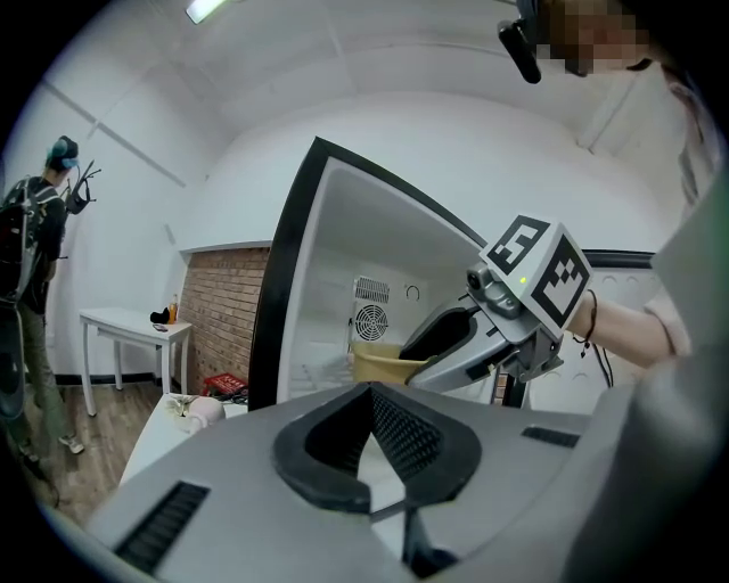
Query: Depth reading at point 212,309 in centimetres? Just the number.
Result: 106.7
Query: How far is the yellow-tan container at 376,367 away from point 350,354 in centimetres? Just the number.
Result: 21.4
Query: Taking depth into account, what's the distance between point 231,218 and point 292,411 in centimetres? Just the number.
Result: 152.5
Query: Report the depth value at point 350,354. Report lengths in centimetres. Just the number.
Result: 36.2
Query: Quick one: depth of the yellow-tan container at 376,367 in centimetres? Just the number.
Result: 16.2
